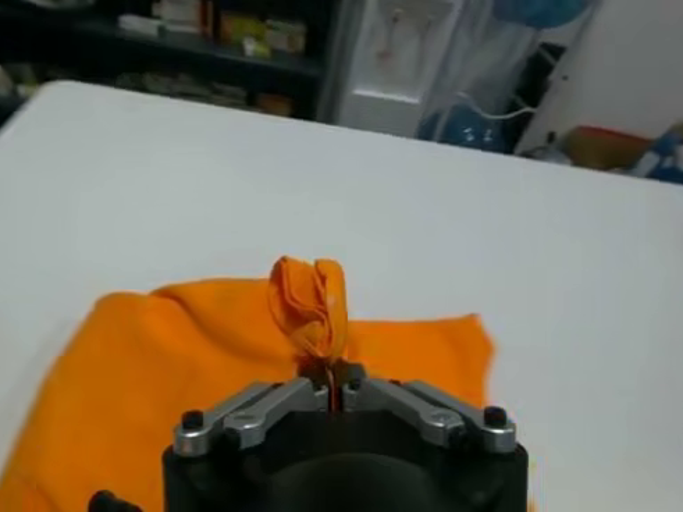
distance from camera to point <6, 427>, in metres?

0.254 metres

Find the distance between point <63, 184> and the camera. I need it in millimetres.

415 millimetres

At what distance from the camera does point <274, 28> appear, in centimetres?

161.8 centimetres

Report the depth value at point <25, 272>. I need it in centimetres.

33.5 centimetres

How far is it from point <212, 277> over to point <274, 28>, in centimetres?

149.5 centimetres

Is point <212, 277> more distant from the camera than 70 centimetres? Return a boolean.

False

